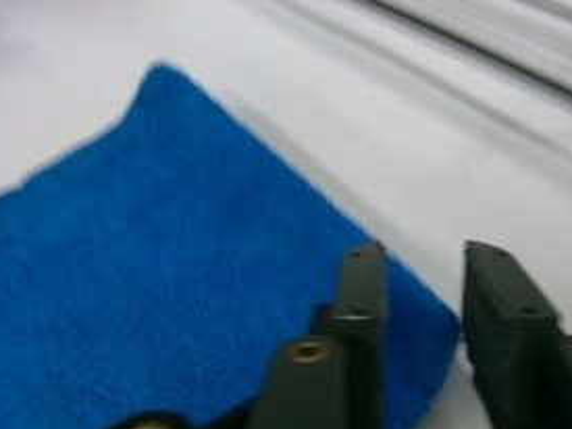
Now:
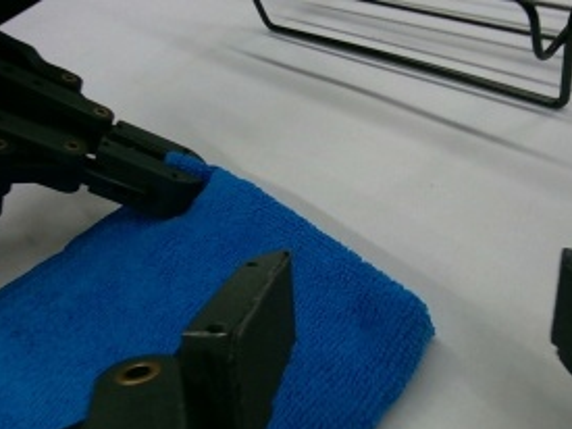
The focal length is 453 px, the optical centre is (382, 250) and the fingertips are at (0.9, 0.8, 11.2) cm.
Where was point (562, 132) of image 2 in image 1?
out of view
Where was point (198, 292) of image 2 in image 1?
[191, 265]
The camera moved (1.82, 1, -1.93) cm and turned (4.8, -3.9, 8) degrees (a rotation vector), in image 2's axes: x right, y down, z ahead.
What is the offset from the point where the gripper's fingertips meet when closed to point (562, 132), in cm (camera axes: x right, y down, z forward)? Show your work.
Match in image 1: out of view, so can't triangulate
Depth by eye ~ 18.1 cm
Right of the camera = (x - centre x) * depth / focal length = (562 - 382) * 18.1 / 453 = 7.2 cm
Down from the camera = (y - centre y) * depth / focal length = (132 - 250) * 18.1 / 453 = -4.7 cm
Offset = (right, down, depth) - fingertips = (7.2, -4.7, 18.1) - (0.9, 0.8, 11.2) = (6.3, -5.5, 6.9) cm
Between the fingers? no
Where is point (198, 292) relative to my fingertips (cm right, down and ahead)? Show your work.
Match in image 1: (191, 265)
Lens distortion: small
Without the rotation = (191, 265) rotated by (-4.8, 3.9, -8) degrees = (231, 326)
Shift in y = 326 - 292 = 34 px
Pixels from centre = 326 - 250 = 76 px
Depth = (focal length * move down - pixels from centre * move ahead) / shift = (453 * 1 - 76 * (-1.93)) / 34 = (453 - (-146.68)) / 34 = 599.68 / 34 = 17.6 cm
Right of the camera = (x - centre x) * depth / focal length = (198 - 382) * 17.6 / 453 = -7.1 cm
Down from the camera = (y - centre y) * depth / focal length = (292 - 250) * 17.6 / 453 = 1.6 cm
Offset = (right, down, depth) - fingertips = (-7.1, 1.6, 17.6) - (0.9, 0.8, 11.2) = (-8.0, 0.8, 6.4) cm
Between the fingers? no
